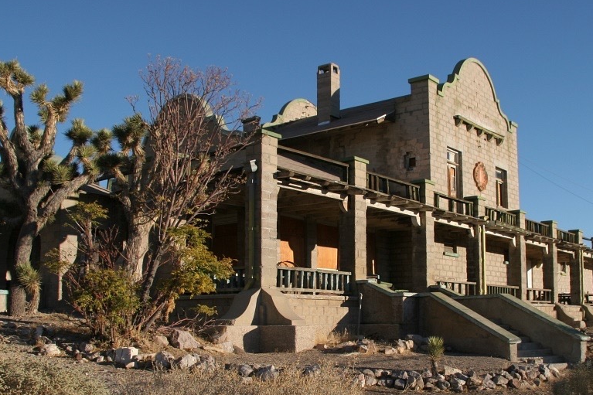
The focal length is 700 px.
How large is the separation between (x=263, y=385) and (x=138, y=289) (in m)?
10.1

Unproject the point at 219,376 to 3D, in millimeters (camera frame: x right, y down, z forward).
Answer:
(-569, 1318, 5152)

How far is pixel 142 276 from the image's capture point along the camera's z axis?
14862 millimetres

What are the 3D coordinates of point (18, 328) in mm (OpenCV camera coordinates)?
(-5507, 2625, 14229)

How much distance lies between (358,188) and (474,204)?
7146 mm

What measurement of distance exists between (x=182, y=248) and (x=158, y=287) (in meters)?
0.99

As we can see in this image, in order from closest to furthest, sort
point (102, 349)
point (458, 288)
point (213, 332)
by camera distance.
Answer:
point (102, 349)
point (213, 332)
point (458, 288)

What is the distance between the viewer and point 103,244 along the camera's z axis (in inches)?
608

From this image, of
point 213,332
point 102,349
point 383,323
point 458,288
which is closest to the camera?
point 102,349

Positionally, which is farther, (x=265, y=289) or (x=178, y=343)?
(x=265, y=289)

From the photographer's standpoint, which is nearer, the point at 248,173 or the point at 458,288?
the point at 248,173

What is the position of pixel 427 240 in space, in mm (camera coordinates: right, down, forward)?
(4283, 1415, 22696)

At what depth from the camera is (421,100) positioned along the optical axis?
25.7m

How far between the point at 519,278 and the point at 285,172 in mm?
13561

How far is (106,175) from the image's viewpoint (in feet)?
63.7

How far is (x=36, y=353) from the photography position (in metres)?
12.0

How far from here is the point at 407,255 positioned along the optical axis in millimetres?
26805

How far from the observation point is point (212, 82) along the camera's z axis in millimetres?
15551

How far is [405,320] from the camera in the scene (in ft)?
62.5

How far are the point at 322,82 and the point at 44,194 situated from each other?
12.9 meters

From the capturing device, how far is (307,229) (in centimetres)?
2390

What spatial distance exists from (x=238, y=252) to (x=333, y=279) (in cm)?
503

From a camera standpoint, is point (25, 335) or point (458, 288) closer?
point (25, 335)
